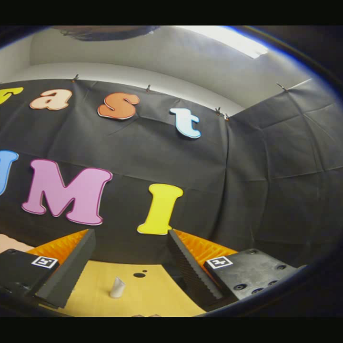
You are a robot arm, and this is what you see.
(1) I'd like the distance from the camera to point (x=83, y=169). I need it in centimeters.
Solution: 55.3 cm
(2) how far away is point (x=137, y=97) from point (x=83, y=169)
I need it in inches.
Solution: 26.2 in
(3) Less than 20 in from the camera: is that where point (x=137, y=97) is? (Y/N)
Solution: N
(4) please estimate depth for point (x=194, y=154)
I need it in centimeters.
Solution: 87.0 cm
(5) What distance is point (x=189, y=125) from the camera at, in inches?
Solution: 38.5 in
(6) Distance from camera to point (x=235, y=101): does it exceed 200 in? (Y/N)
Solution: N
